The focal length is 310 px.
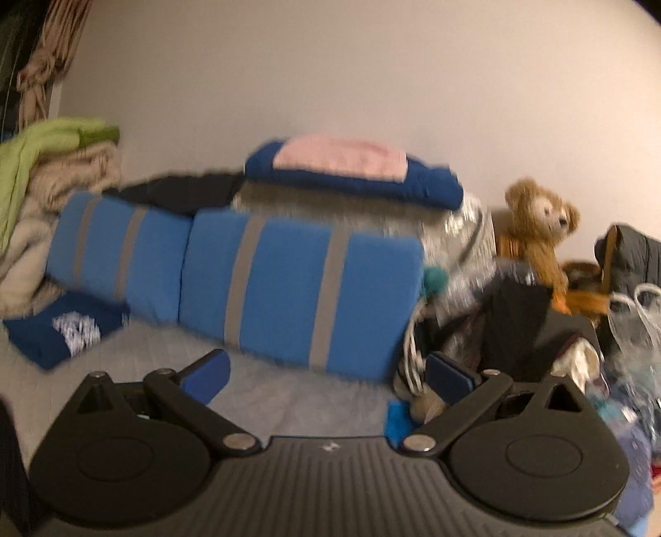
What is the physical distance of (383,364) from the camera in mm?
676

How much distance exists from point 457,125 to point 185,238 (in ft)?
2.754

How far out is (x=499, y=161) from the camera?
78.3 centimetres

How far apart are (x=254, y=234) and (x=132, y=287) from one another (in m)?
0.392

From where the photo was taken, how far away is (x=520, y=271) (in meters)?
0.636

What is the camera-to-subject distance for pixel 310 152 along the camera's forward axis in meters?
0.741

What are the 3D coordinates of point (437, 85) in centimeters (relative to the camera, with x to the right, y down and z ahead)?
(31.9, -57.9, 74.5)

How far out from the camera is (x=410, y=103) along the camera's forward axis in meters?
0.782

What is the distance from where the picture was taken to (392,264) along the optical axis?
66.7 centimetres

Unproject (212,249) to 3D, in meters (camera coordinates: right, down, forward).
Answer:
(-0.291, -0.076, 0.722)

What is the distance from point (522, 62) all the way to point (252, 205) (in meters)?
0.965

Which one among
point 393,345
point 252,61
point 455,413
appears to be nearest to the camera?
point 455,413

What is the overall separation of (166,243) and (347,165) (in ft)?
1.694

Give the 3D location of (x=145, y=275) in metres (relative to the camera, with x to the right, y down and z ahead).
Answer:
(-0.503, -0.012, 0.733)

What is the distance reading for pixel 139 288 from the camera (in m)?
0.733

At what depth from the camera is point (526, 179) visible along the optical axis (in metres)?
0.721

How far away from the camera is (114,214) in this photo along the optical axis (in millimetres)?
743

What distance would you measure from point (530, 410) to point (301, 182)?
71.4cm

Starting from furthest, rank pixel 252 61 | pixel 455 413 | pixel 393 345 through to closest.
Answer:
pixel 252 61 > pixel 393 345 > pixel 455 413

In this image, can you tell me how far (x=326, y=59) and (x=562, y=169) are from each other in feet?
2.698

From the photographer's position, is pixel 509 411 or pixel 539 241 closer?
pixel 509 411

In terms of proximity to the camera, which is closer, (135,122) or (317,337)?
(317,337)
